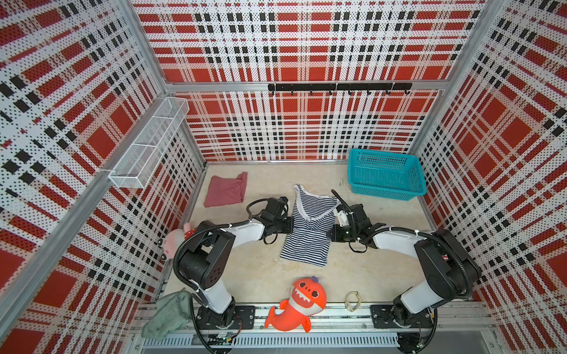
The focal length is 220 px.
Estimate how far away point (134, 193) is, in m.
0.757
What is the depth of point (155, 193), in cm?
86.7
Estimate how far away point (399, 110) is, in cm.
103.1
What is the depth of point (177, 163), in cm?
102.9
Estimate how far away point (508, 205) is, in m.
0.683
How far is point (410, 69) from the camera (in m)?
0.876
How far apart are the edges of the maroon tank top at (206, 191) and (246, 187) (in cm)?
20.1
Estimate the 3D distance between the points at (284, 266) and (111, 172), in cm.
65.4
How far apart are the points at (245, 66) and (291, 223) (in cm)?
65.1
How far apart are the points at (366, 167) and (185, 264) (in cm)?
100.4
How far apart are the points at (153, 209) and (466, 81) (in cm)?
133.3
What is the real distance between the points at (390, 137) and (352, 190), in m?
0.370
